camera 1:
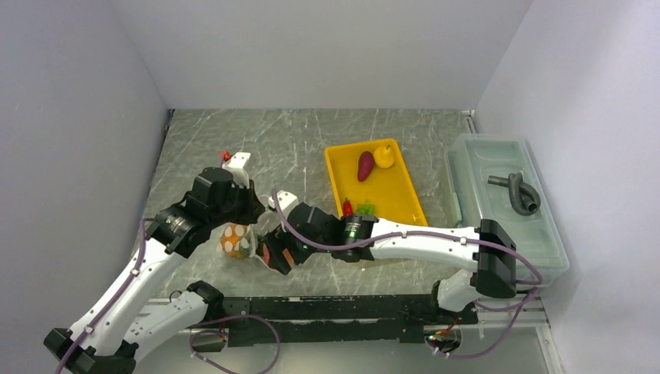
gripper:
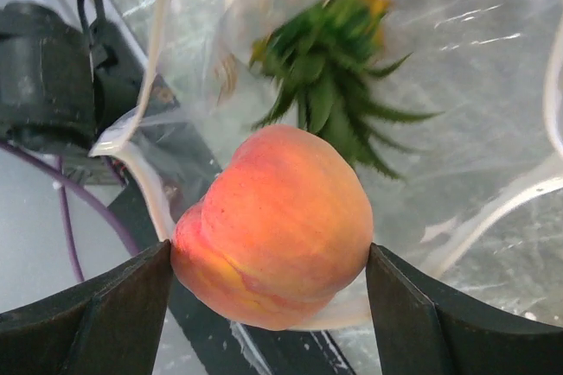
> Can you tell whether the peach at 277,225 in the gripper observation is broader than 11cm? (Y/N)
N
